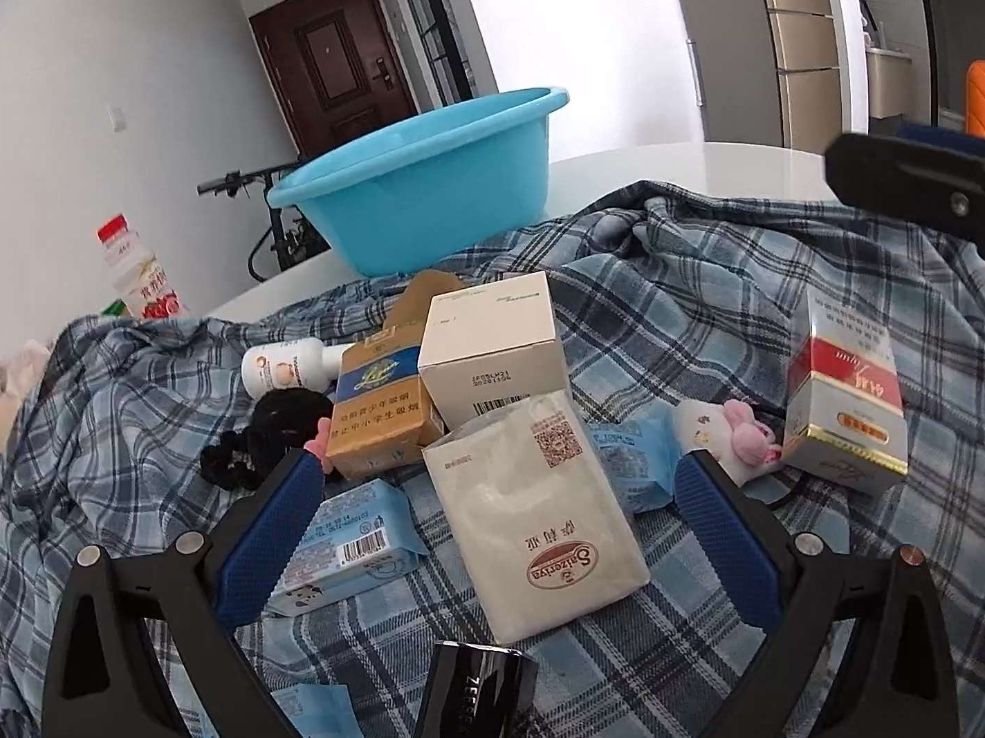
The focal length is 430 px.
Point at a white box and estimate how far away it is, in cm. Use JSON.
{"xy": [492, 346], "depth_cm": 17.1}
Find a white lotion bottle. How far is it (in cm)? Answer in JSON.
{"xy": [286, 363], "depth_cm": 25.1}
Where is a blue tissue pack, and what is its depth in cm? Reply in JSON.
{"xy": [344, 546], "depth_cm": 15.1}
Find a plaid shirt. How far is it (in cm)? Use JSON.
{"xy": [693, 304], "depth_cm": 22.6}
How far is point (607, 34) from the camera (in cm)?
136.7
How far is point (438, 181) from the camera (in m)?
0.29
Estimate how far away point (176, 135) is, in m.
1.22
